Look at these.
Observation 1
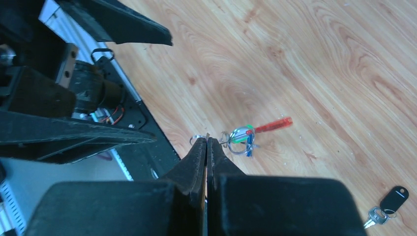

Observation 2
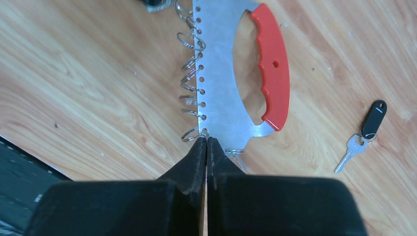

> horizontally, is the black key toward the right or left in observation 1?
right
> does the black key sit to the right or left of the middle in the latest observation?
right
